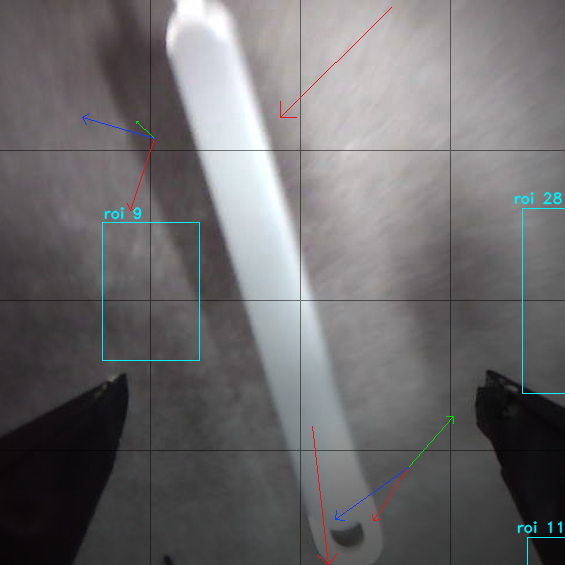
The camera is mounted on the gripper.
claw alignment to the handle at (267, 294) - 12mm left; 11mm up.
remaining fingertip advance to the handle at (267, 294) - 38mm.
